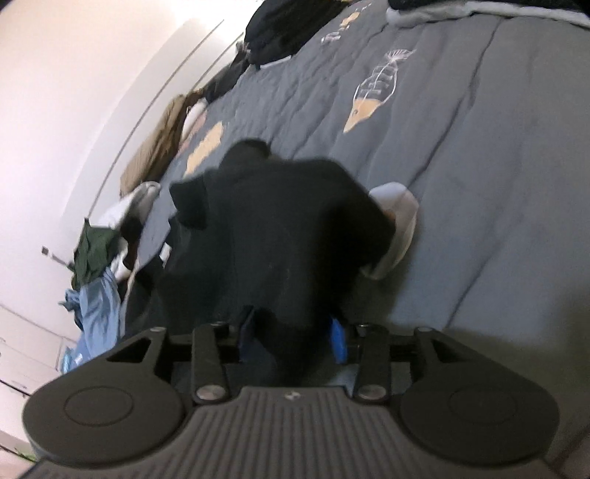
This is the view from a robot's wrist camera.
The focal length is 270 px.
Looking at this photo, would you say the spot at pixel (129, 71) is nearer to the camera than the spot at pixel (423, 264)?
no
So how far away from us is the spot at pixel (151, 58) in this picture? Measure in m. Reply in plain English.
The z-distance from the camera to the spot at pixel (151, 58) is 1.205 m.
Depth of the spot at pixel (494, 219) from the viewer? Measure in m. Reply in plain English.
The depth at the spot at pixel (494, 219) is 0.117 m.
